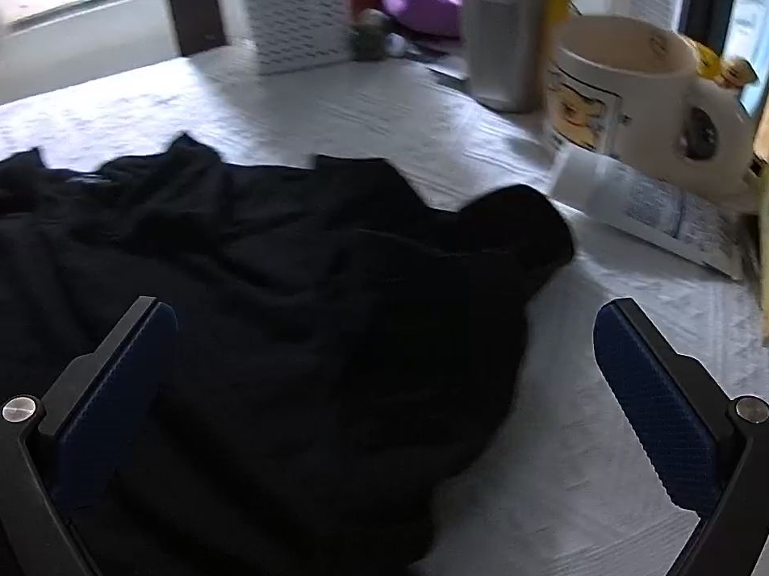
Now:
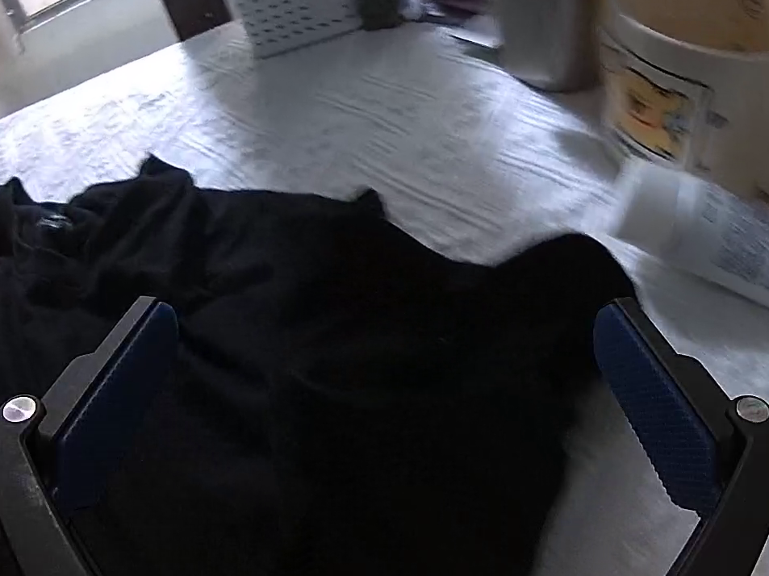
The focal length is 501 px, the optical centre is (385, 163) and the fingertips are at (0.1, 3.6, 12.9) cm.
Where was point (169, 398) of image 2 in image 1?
[207, 310]
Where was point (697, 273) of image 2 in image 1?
[612, 224]
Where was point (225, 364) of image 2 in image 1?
[258, 281]
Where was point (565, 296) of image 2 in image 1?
[520, 222]
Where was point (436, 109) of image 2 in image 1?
[416, 119]
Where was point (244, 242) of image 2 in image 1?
[270, 199]
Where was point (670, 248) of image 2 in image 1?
[590, 202]
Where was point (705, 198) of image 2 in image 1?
[616, 169]
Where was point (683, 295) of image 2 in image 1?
[603, 240]
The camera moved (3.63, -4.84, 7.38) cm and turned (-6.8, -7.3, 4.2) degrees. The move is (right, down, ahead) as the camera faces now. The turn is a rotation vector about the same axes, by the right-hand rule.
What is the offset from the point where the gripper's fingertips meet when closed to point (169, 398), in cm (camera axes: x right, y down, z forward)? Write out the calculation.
Same point in image 1: (207, 310)
Lens distortion: too large to triangulate
Depth: about 17.7 cm
Right of the camera: about -8.9 cm
Down from the camera: about 9.7 cm
Offset = (right, down, depth) - fingertips = (-8.9, 9.7, 17.7) - (0.1, 3.6, 12.9) = (-9.0, 6.1, 4.8) cm
If I closed now, would that point be between the fingertips? no
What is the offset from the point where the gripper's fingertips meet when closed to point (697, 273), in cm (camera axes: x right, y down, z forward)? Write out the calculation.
Same point in image 1: (612, 224)
Lens distortion: too large to triangulate
Depth: about 16.0 cm
Right of the camera: about 11.8 cm
Down from the camera: about 4.2 cm
Offset = (right, down, depth) - fingertips = (11.8, 4.2, 16.0) - (0.1, 3.6, 12.9) = (11.7, 0.6, 3.1) cm
If I closed now, would that point be between the fingertips? no
